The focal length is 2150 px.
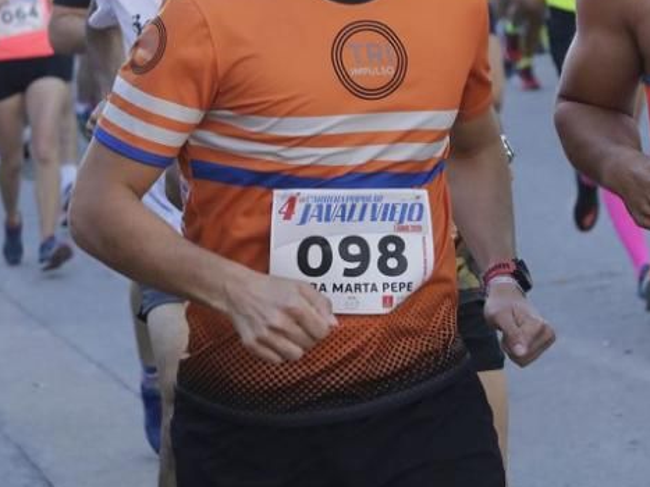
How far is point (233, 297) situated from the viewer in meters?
3.52

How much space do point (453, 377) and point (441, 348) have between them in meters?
0.06

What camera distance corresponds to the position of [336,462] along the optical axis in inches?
146

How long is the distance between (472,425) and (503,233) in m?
0.46

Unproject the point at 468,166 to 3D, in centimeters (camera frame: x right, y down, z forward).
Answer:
(28, -15, 415)

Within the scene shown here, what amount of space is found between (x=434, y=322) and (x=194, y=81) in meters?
0.63

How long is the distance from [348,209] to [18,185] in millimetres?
7812

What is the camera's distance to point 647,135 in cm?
1337

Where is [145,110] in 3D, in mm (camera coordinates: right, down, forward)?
(-303, -225, 3642)

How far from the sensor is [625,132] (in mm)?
4057

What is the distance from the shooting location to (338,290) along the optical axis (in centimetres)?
373

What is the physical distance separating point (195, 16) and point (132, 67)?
5.5 inches

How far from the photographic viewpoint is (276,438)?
3729 mm

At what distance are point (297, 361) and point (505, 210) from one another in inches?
27.1

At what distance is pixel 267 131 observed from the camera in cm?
368

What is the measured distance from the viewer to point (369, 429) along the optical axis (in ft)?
12.2

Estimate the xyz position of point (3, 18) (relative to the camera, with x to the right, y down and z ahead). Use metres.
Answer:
(-1.72, -1.20, 11.55)

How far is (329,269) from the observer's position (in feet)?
12.2
